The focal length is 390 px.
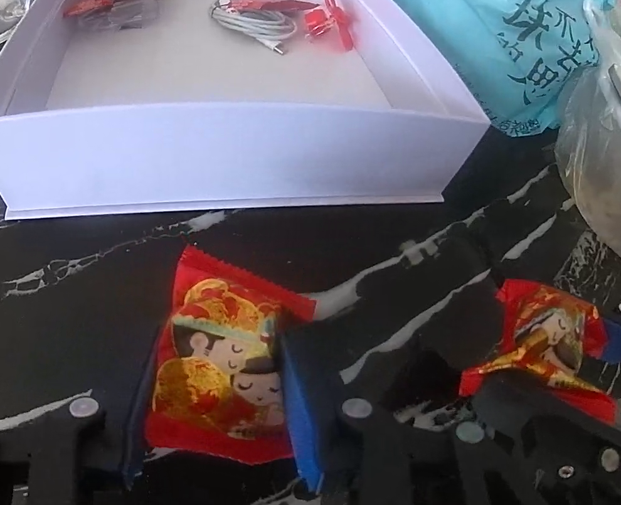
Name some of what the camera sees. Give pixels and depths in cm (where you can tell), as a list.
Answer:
- coiled cable [253, 22]
- crumpled packet [541, 348]: 9.4 cm
- red fan [337, 21]: 24.7 cm
- red snack packet [222, 361]: 9.6 cm
- open white box [222, 166]: 14.6 cm

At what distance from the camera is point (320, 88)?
229mm

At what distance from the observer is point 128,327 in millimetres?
132

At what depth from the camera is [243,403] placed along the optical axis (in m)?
0.090

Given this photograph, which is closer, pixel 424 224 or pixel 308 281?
pixel 308 281

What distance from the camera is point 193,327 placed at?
98mm

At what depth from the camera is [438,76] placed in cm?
19.0

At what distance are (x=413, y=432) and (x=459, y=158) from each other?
0.141 metres

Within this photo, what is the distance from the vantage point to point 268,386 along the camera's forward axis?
0.096 meters

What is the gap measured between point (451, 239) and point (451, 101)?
0.072 meters

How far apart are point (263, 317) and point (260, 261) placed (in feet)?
0.172

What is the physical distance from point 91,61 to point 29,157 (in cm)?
12.6

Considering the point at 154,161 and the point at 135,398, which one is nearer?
the point at 135,398

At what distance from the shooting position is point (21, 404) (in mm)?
104

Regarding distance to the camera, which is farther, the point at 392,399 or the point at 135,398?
the point at 392,399

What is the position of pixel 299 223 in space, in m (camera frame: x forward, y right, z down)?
(0.177, -0.005, -0.013)

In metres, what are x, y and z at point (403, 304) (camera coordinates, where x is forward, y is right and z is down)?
(0.171, 0.043, 0.023)

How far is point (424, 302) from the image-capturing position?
6.85 inches
